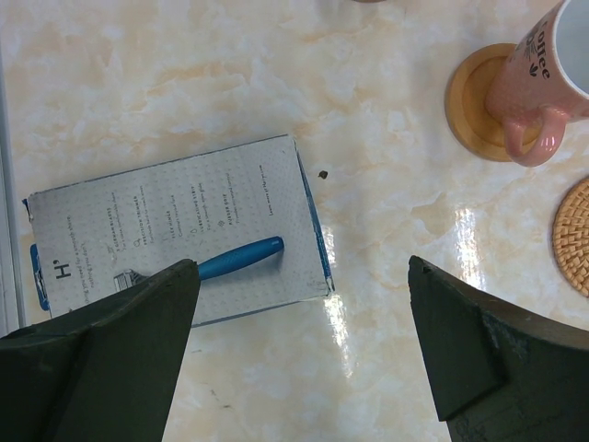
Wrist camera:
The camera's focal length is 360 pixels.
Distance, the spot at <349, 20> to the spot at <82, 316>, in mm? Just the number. 278
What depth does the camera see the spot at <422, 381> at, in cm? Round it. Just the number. 27
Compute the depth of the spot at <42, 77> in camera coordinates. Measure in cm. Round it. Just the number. 28
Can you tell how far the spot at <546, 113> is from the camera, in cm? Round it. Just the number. 20
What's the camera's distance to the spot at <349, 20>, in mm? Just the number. 279
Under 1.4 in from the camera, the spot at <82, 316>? No.
